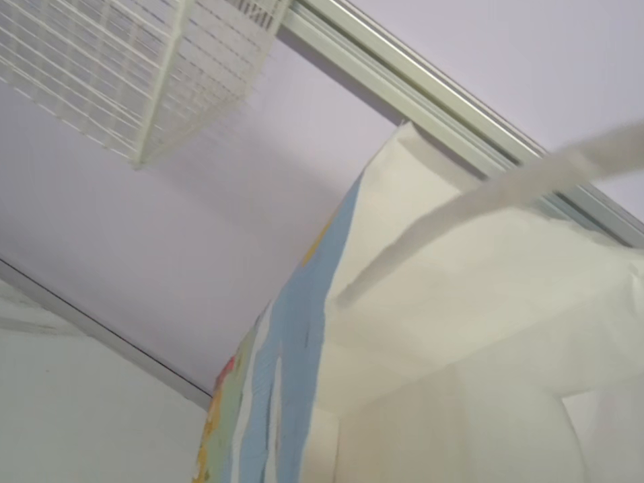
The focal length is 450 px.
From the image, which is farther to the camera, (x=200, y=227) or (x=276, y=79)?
(x=200, y=227)

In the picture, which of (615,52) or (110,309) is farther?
(110,309)

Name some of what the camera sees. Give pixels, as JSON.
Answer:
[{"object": "paper bag", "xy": [521, 450]}]

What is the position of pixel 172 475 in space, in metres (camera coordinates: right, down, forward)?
(-0.151, 0.222, 0.429)

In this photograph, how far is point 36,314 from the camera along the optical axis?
46.5 centimetres

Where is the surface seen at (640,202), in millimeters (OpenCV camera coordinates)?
(222, -23, 341)

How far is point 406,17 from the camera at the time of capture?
0.318m

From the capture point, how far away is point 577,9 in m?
0.299

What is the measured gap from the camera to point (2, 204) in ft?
1.541

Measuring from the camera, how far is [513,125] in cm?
33.4

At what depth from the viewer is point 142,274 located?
471 mm

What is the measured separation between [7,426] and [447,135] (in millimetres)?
435

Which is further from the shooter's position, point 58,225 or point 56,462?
point 58,225

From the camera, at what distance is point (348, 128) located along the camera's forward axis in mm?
360

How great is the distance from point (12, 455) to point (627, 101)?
0.536 meters

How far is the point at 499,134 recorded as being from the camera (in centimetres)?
31.9

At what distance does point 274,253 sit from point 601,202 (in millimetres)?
256

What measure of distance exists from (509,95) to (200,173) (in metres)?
0.251
